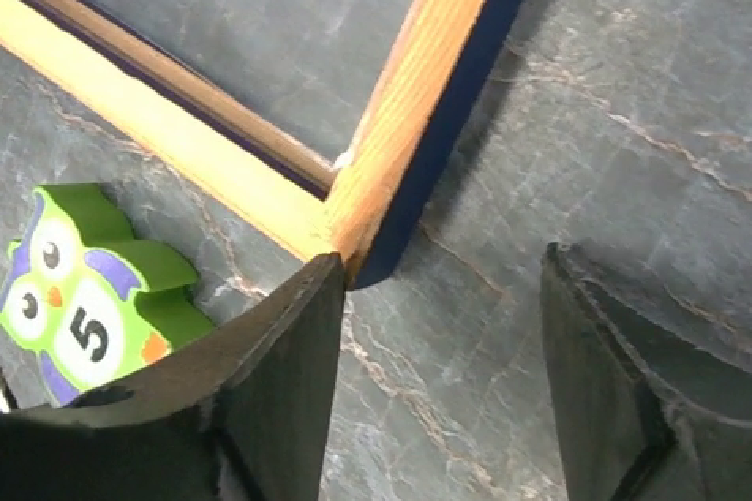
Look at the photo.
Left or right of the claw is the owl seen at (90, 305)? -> Should be left.
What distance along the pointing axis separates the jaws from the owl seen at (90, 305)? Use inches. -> About 0.5in.
